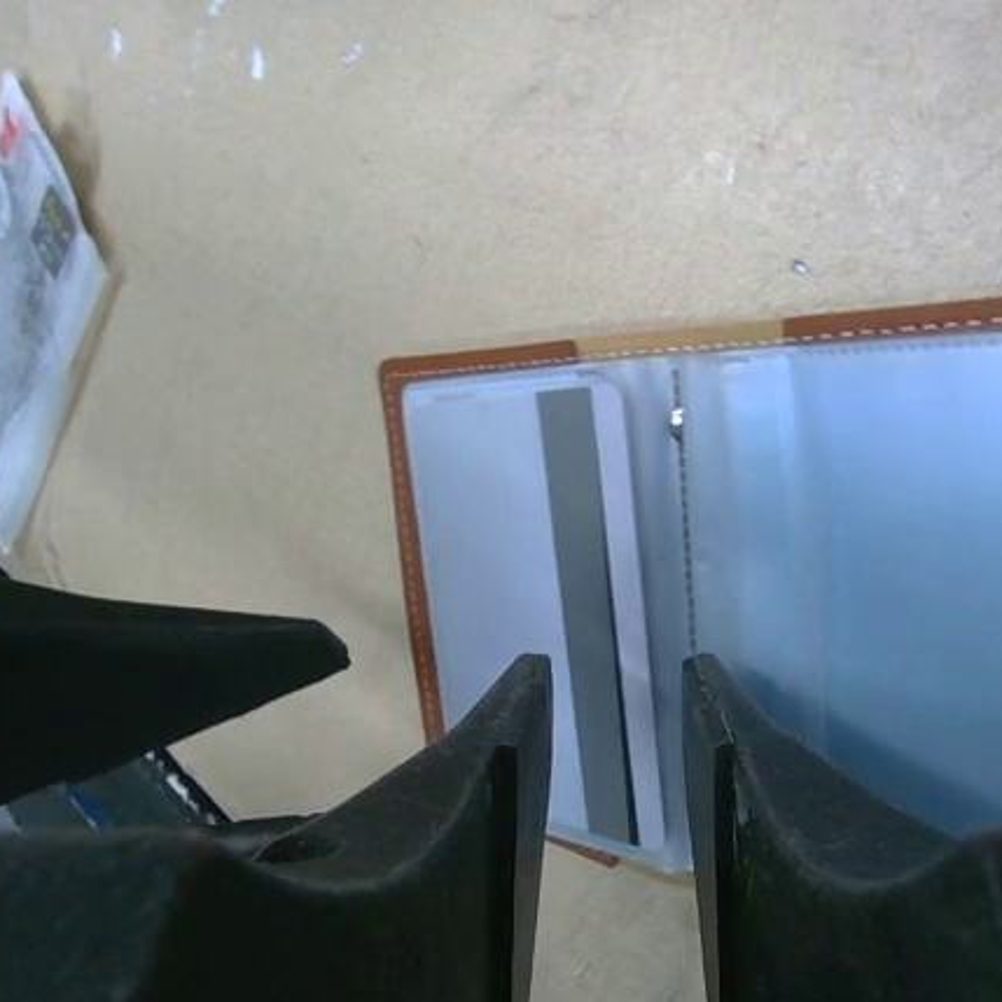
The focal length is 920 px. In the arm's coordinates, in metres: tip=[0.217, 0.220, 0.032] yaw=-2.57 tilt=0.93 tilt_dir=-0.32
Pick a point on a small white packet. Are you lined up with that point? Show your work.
Small white packet: at (33, 279)
Going straight down, the gripper lands at: (671, 649)
Error right in the image ≈ -0.263 m
Error up in the image ≈ 0.080 m
Image right, in the arm's axes = (cos(yaw), sin(yaw)) = (cos(-2.57), sin(-2.57)) = (-0.841, -0.541)
Image up, in the arm's axes = (-sin(yaw), cos(yaw)) = (0.541, -0.841)
Move = error right · image right + error up · image up = -0.263 · (-0.841, -0.541) + 0.080 · (0.541, -0.841) = (0.264, 0.075) m
New position = tip + move = (0.217, 0.220) + (0.264, 0.075) = (0.481, 0.295) m
Length of the move = √(0.264² + 0.075²) = 0.274 m
Lined up (within 0.02 m)? 0.274 ≥ 0.02, so no
